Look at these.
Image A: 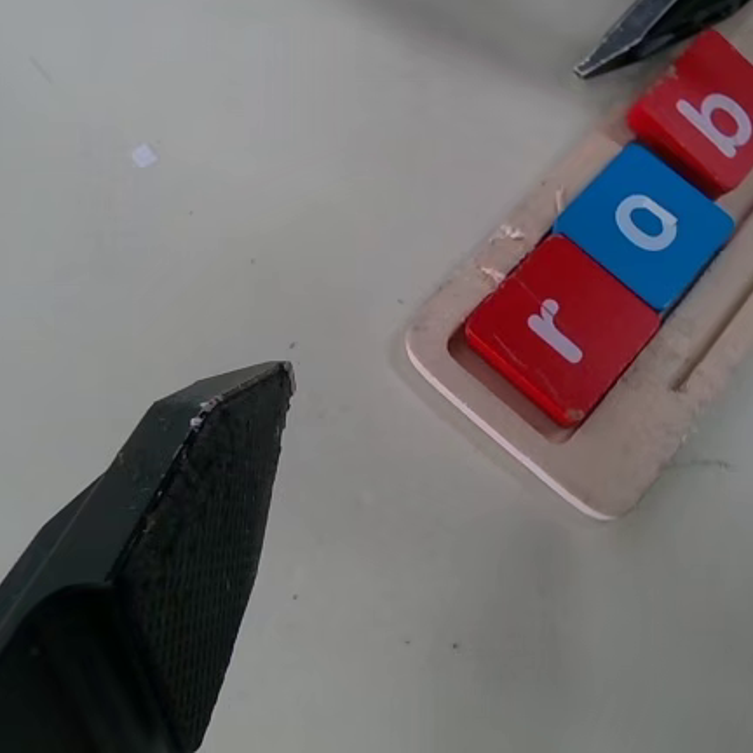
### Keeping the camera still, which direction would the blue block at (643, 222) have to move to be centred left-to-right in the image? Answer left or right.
left

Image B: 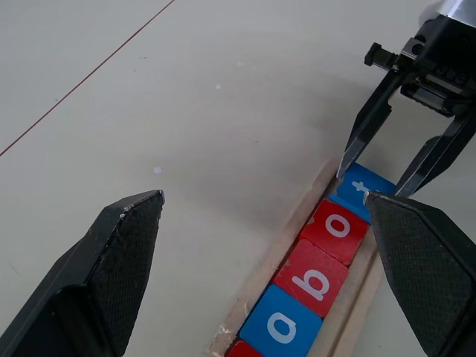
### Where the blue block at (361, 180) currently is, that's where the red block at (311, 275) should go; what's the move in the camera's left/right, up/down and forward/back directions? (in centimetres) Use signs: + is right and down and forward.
[4.0, -5.1, 3.0]

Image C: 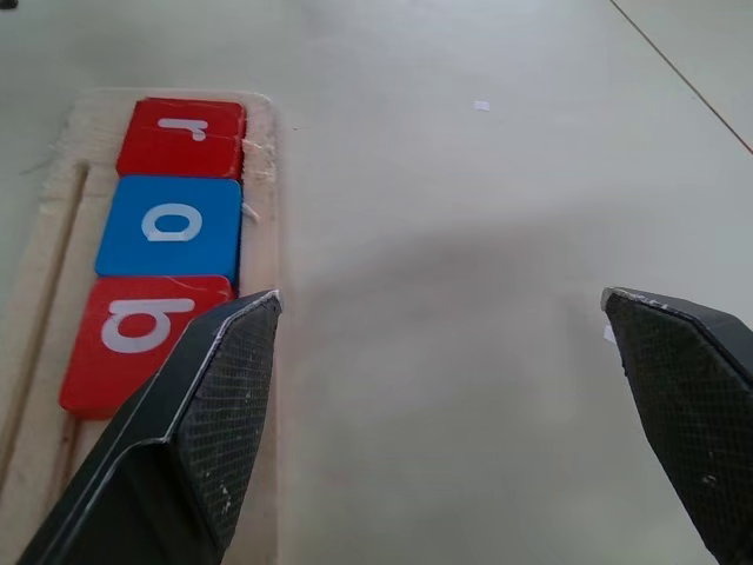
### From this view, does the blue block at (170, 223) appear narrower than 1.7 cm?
Nope

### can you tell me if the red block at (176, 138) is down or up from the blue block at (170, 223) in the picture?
up

